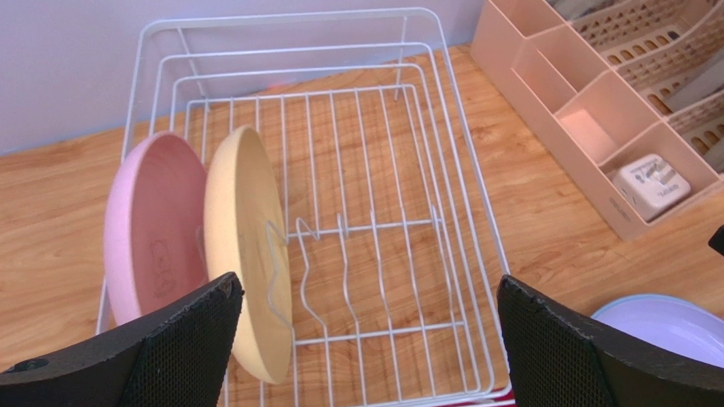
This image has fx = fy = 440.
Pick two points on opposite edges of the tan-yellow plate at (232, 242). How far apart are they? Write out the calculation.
Actual size: about 16.4 cm
Opposite edges: (231, 134), (262, 380)
Size in the image = sqrt((262 - 231)^2 + (380 - 134)^2) = 248 px
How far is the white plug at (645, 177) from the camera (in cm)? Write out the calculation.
Actual size: about 5.9 cm
Opposite edges: (632, 161), (670, 206)
Size in the image = sqrt((670 - 632)^2 + (206 - 161)^2) = 59 px
Distance = focal length * actual size / size in the image = 440 * 5.9 / 59 = 44.0 cm
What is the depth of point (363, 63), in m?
0.587
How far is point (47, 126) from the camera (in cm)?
49.3
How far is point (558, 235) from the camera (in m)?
0.491
